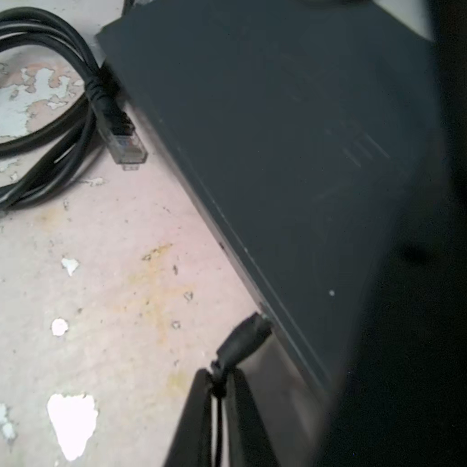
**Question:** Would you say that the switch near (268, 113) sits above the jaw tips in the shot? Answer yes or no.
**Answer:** Yes

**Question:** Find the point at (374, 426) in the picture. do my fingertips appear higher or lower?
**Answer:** Higher

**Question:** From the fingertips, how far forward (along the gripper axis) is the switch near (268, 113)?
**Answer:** 56 mm

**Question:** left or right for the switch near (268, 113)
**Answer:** Right

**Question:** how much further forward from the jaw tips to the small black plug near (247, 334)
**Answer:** 15 mm

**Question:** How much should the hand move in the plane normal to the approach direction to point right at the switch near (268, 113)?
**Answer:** Right 21 mm; up 66 mm

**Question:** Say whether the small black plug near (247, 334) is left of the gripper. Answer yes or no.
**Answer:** No

